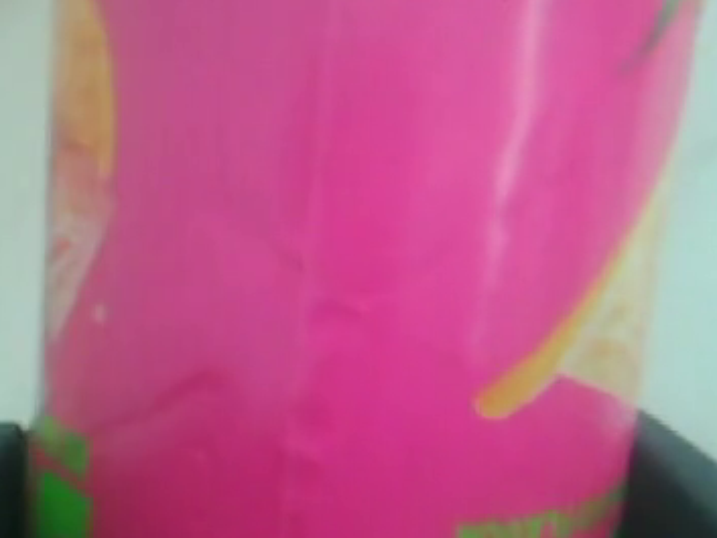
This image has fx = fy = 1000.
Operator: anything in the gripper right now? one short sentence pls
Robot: It looks like a bright pink printed package is between the dark fingers at the bottom corners.
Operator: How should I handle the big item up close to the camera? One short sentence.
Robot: Use a light, even grip, since its surface already looks creased and could crumple.
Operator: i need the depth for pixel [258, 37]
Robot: Estimated at 8.4 centimetres.
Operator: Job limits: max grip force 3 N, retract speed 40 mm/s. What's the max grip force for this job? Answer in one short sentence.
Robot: The max grip force is 3 N.
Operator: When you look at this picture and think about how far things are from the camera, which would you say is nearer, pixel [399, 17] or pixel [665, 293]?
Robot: It looks like pixel [399, 17] is nearer.
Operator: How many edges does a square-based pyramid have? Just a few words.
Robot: Eight edges
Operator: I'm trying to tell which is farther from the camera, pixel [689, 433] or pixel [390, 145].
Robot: Pixel [689, 433] is the farther one.
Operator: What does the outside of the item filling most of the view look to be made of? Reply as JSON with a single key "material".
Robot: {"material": "glossy plastic film"}
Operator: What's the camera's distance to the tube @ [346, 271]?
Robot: Its depth is about 8.5 centimetres.
